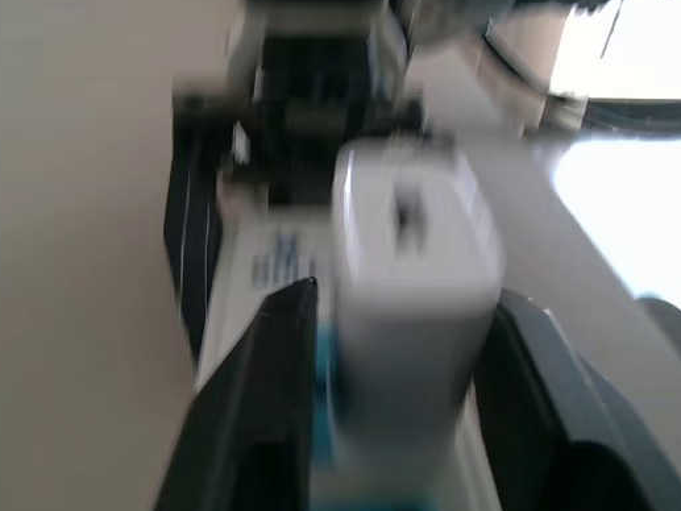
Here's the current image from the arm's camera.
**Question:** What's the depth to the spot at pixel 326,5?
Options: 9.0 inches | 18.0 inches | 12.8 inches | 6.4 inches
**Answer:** 6.4 inches

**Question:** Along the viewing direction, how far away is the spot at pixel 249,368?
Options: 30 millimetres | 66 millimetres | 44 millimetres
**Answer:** 66 millimetres

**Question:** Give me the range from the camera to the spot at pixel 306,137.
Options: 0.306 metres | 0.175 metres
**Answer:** 0.175 metres

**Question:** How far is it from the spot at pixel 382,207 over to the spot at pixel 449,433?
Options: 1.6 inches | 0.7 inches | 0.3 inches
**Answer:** 1.6 inches

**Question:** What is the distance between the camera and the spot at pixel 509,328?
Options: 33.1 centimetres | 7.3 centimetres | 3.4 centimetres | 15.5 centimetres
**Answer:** 7.3 centimetres

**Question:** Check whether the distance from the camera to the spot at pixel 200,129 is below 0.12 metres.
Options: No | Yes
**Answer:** No

